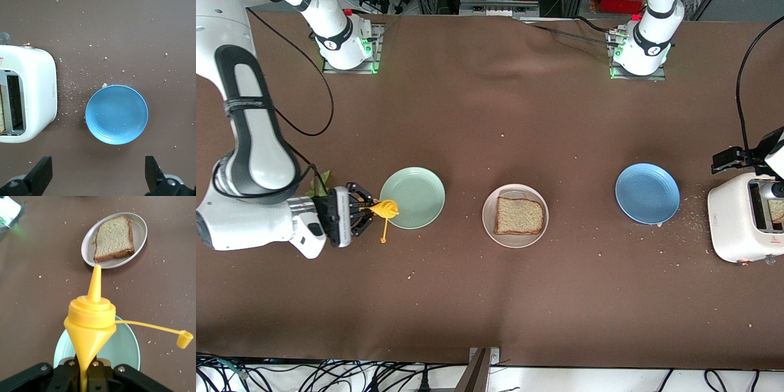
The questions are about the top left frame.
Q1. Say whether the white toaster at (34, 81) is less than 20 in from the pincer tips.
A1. yes

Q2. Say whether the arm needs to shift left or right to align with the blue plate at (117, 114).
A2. I'd say right.

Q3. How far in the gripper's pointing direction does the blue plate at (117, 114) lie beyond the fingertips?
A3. I'd say 353 mm.

